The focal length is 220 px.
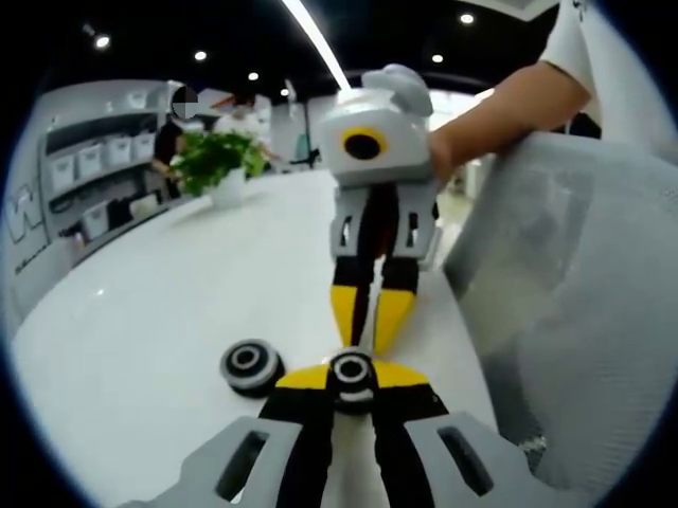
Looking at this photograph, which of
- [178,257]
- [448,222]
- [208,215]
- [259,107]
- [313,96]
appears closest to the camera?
[178,257]

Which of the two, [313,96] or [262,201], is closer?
[262,201]

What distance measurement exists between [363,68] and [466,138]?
4805mm

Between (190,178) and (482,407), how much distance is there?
34.67 inches

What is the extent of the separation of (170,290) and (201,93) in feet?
12.80

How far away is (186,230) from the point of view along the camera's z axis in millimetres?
511

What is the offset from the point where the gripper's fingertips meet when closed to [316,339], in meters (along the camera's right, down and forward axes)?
(-0.027, 0.004, 0.055)

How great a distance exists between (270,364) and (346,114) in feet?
0.53

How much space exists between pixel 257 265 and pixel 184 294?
0.11 m

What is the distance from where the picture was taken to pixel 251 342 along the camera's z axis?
0.14 m

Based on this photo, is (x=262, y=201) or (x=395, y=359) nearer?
(x=395, y=359)

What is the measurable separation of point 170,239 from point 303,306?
491 millimetres

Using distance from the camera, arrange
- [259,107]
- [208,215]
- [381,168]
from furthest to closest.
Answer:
[259,107] > [208,215] > [381,168]

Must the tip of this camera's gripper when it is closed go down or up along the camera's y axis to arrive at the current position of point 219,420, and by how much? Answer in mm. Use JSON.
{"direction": "down", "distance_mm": 44}

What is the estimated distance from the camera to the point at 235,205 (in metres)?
0.70

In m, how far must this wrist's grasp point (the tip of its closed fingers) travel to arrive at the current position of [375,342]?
0.03

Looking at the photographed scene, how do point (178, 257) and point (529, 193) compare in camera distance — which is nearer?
point (529, 193)

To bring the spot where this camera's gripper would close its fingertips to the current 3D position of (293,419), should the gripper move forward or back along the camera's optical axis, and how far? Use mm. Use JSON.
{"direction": "back", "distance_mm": 53}

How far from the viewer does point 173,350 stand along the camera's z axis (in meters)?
0.15

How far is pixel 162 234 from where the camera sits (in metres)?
0.51

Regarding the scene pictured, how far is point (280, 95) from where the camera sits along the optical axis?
3.95 meters

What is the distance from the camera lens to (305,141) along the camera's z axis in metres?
1.85

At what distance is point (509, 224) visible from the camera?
18.8 cm

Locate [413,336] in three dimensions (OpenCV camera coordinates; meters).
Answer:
(0.054, 0.060, 0.166)

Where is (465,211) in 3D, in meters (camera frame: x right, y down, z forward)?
(1.883, -0.781, 3.138)

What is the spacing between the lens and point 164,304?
0.21 meters

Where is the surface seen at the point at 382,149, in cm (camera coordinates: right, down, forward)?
(2.3, -7.0, 12.8)
